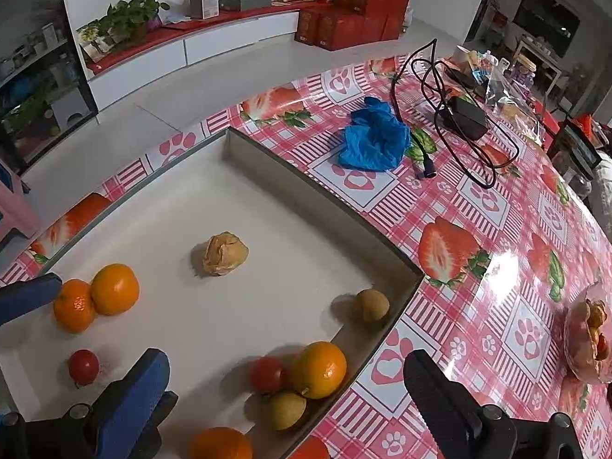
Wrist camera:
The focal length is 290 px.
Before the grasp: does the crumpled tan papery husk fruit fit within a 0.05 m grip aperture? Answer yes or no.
Yes
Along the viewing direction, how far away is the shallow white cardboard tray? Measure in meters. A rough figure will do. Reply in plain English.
Close to 0.22 m.
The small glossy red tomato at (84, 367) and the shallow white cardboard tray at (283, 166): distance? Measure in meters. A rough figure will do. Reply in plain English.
It comes to 0.21 m.
